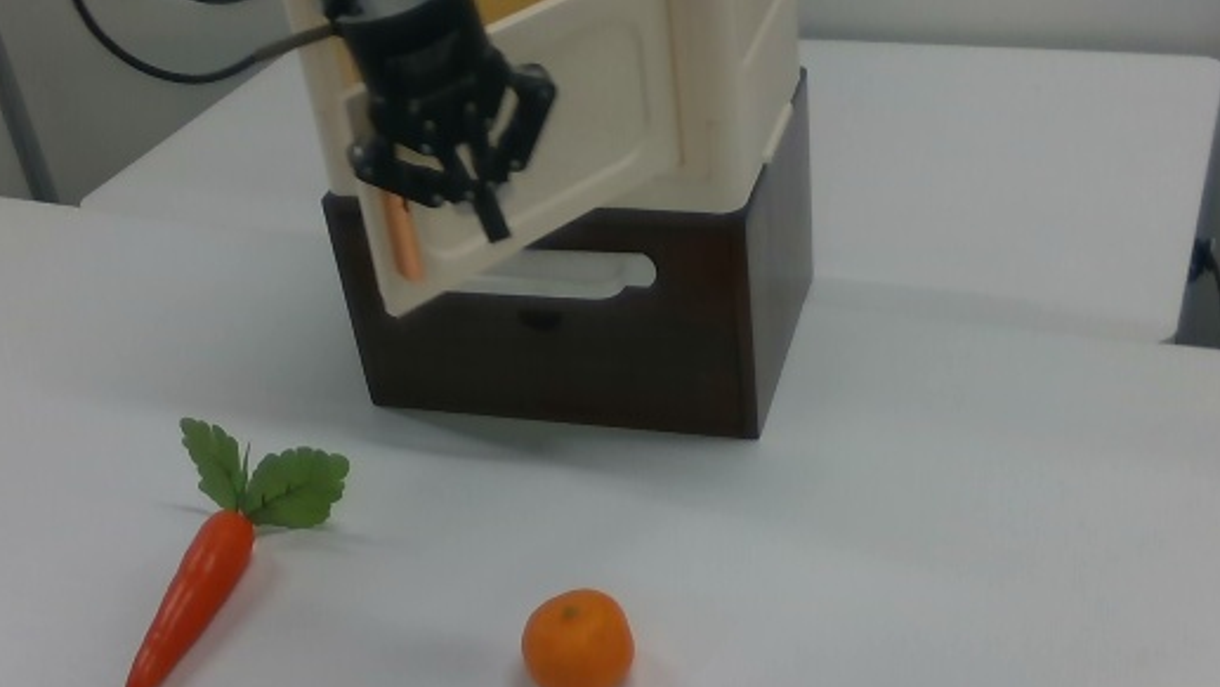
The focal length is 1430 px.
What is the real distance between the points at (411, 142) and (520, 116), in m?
0.067
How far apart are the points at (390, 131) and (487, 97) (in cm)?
5.8
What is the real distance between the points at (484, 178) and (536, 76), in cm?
6.7
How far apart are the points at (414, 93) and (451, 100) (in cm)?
4.0
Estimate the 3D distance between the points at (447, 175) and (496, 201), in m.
0.041
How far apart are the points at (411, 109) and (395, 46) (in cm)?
5.8
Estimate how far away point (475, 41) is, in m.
0.773
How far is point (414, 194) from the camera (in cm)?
83.4
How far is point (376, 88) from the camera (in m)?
0.778
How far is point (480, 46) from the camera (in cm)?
77.8
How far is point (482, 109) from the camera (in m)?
0.806
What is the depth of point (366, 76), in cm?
77.8
